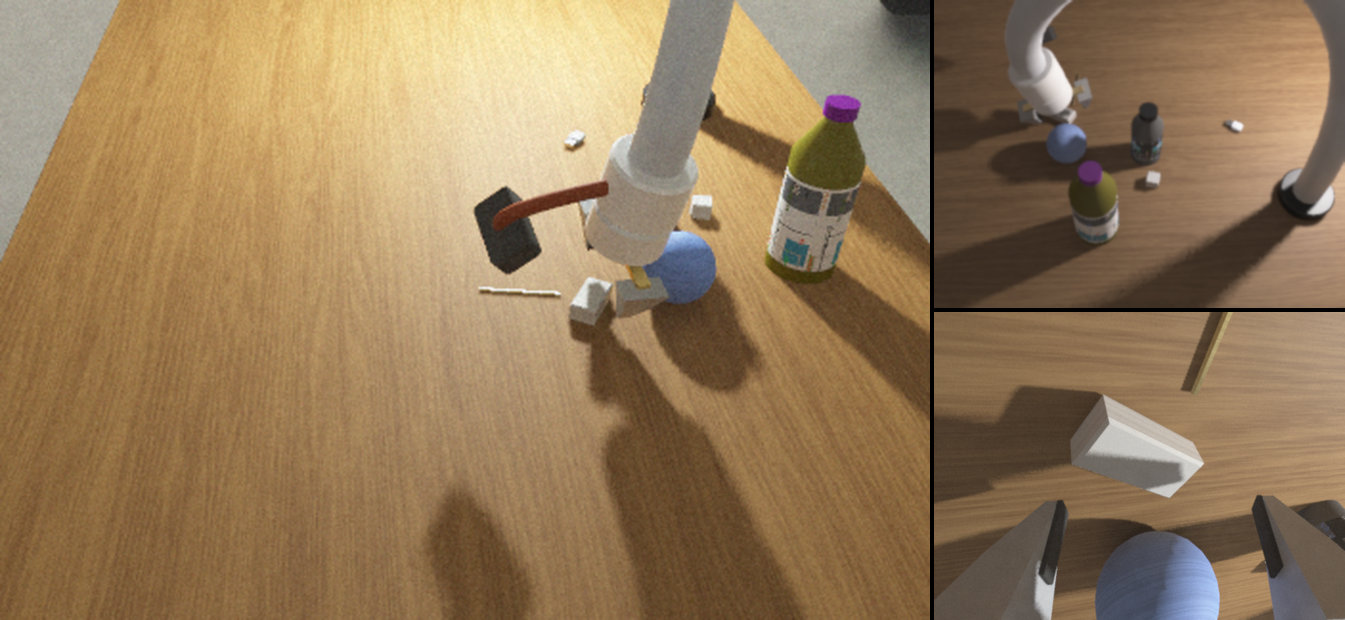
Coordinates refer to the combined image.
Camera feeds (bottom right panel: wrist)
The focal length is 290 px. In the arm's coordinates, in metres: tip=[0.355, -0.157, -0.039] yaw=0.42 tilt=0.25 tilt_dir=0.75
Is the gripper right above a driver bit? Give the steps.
Driver bit: pixel (1220, 332)
Spot straight below the gripper: (1155, 488)
Error right in the picture ≈ 0.029 m
Error up in the picture ≈ 0.059 m
Picture right, in the arm's axes = (cos(yaw), sin(yaw)) = (cos(0.42), sin(0.42)) = (0.913, 0.408)
Picture up, in the arm's axes = (-sin(yaw), cos(yaw)) = (-0.408, 0.913)
Move = error right × picture right + error up × picture up = 0.029 × (0.913, 0.408) + 0.059 × (-0.408, 0.913) = (0.002, 0.066) m
Target = tip + move = (0.355, -0.157) + (0.002, 0.066) = (0.357, -0.091) m
Distance to move = √(0.002² + 0.066²) = 0.066 m
Lined up (within 0.02 m)? 0.066 ≥ 0.02, so no
